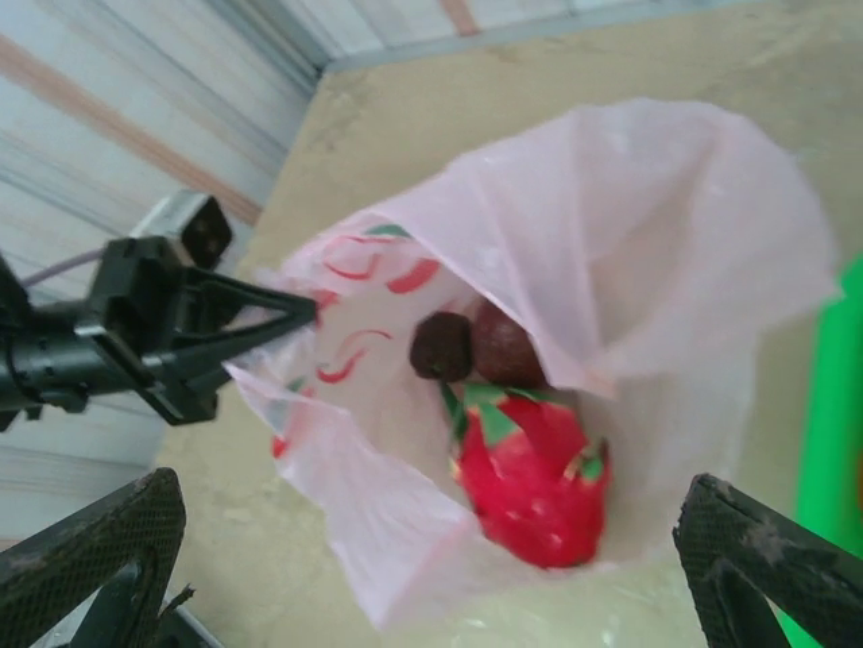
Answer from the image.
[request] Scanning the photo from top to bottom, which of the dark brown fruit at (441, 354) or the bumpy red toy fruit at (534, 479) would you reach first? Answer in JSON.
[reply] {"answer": "the dark brown fruit"}
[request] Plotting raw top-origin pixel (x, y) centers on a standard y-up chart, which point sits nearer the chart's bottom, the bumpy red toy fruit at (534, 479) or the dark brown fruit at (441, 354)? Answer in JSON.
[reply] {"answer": "the dark brown fruit"}
